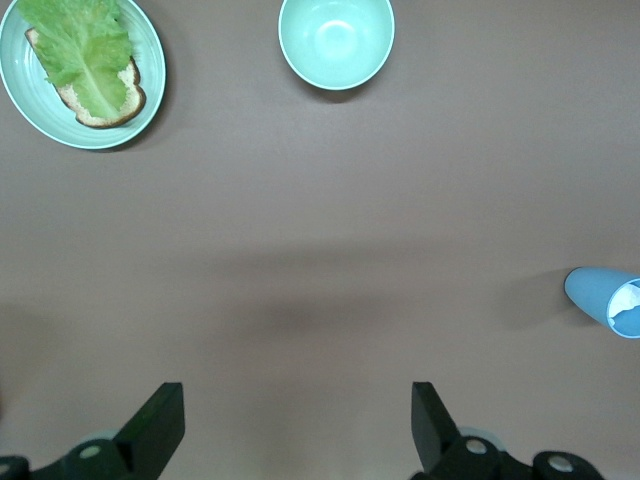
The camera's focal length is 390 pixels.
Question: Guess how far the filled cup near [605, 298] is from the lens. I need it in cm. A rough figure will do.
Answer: The filled cup near [605, 298] sits about 48 cm away.

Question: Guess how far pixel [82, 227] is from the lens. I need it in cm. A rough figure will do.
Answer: Pixel [82, 227] sits about 53 cm away.

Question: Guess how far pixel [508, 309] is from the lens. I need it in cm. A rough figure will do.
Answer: Pixel [508, 309] sits about 58 cm away.

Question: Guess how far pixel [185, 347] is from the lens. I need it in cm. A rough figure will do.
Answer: Pixel [185, 347] sits about 57 cm away.

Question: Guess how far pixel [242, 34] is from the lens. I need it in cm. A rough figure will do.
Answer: Pixel [242, 34] sits about 49 cm away.

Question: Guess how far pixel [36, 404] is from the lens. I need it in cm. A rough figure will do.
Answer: Pixel [36, 404] sits about 59 cm away.

